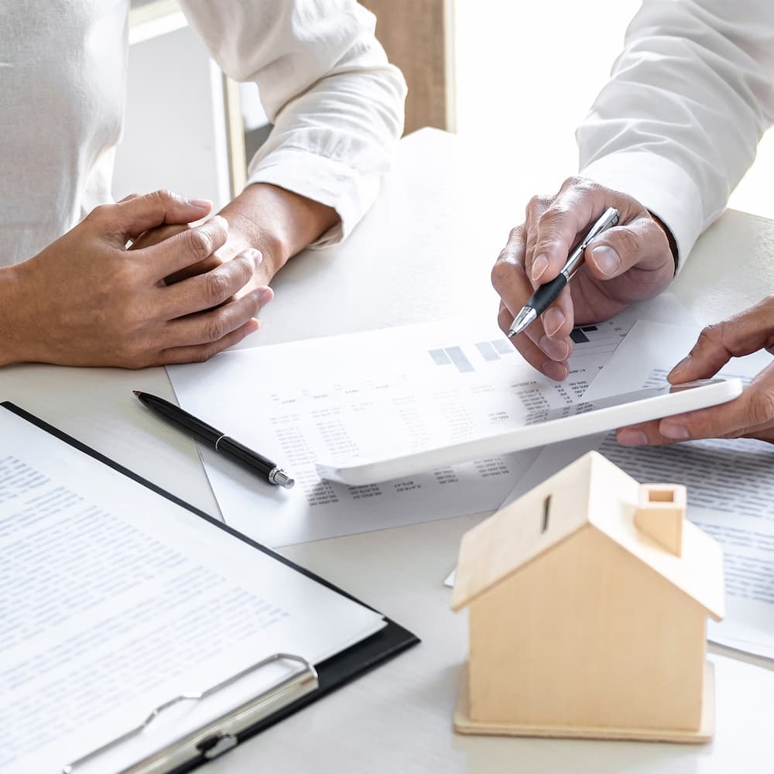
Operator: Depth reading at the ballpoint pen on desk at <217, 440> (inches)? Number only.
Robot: 36.1
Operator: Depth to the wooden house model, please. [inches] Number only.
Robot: 27.8
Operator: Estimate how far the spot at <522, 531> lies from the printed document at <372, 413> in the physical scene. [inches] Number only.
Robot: 9.7
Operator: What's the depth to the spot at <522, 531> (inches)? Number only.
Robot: 28.3
